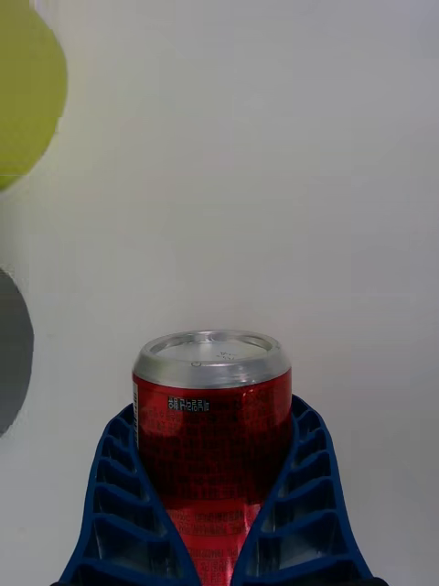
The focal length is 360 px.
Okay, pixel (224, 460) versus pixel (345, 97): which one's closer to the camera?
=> Pixel (224, 460)
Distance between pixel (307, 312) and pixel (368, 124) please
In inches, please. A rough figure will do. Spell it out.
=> Four inches
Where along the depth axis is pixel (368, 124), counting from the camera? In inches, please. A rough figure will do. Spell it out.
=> Eight inches
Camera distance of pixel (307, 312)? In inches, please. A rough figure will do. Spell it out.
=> Eight inches
